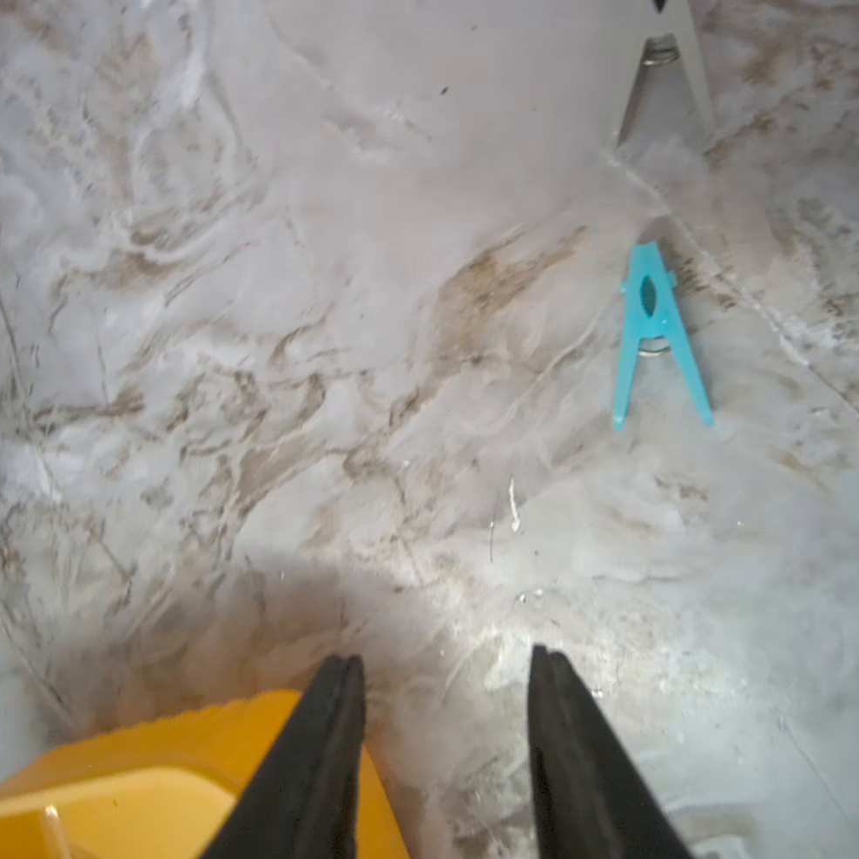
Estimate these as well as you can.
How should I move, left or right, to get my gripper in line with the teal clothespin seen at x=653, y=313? Right
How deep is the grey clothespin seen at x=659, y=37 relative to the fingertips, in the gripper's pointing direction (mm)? Approximately 133 millimeters
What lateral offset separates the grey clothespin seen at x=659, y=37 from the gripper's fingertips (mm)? Right 61 millimeters
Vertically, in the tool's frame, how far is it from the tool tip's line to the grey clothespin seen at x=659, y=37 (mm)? Up 88 millimeters
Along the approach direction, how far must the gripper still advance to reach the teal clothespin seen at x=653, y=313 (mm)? Approximately 105 millimeters
